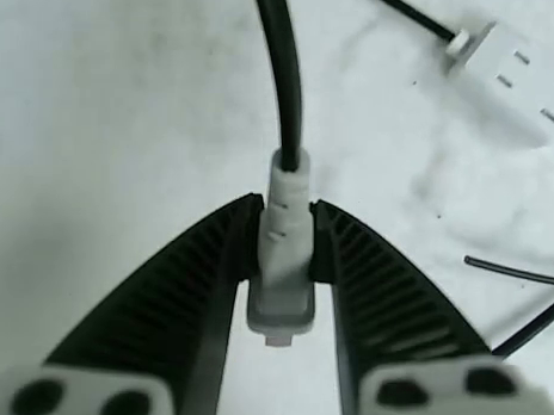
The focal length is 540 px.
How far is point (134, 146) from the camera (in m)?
0.22
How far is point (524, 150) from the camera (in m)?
0.23
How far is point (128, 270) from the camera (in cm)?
22.0
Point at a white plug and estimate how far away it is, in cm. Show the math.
Pixel: (524, 86)
Endpoints: (491, 116), (541, 49)
Size in pixels = √((541 - 491)² + (116 - 49)²) = 84 px
Actual size ≈ 3.2 cm
Depth = focal length · actual size / size in pixels = 540 · 3.2 / 84 = 20.6 cm
